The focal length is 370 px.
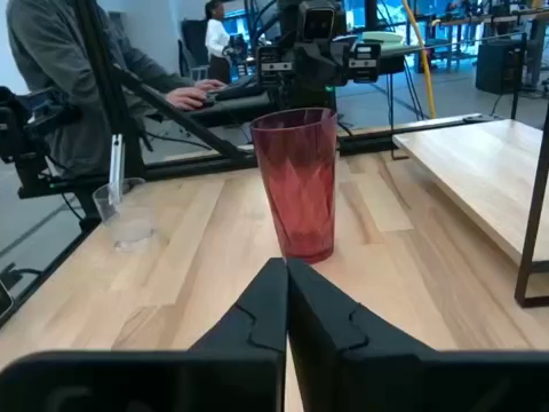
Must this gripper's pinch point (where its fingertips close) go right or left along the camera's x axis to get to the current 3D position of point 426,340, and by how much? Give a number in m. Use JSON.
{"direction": "right", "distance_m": 0.117}

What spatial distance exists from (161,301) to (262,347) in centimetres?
36.7

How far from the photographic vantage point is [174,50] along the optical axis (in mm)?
4254

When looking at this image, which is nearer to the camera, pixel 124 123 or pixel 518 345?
pixel 518 345

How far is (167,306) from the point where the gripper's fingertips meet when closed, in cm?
31.3

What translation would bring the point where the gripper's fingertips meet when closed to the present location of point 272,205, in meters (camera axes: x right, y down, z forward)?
(-0.007, -0.020, 0.290)

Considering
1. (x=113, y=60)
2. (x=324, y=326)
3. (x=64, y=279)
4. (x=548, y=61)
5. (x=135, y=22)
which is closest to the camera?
(x=324, y=326)

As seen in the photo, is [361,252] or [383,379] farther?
[361,252]

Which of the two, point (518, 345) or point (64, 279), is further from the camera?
point (64, 279)

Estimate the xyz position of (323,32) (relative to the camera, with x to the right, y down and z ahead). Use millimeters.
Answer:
(70, -253, 546)

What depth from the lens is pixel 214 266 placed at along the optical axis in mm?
446

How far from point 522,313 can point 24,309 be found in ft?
1.660

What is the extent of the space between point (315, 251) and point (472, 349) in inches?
6.85

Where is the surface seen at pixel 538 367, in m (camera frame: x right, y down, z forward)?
(0.026, 0.016, 0.038)

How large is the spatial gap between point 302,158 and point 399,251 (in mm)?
161

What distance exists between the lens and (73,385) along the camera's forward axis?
35 millimetres

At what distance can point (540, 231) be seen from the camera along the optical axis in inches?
13.45

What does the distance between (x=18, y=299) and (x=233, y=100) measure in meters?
0.900

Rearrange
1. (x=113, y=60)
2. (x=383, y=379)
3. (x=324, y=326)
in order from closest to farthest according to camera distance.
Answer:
(x=383, y=379) < (x=324, y=326) < (x=113, y=60)

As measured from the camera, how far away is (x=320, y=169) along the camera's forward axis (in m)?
0.373

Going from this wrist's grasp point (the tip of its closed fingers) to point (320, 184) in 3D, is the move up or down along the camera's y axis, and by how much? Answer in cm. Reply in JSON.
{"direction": "up", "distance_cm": 4.0}

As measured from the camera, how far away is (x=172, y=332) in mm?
349

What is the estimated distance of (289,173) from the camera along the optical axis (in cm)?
36.7

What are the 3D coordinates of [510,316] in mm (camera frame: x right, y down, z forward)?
(196, 92, 317)

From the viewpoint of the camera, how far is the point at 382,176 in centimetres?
61.8

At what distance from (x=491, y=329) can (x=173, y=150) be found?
2.400 ft

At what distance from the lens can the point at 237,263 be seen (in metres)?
0.443
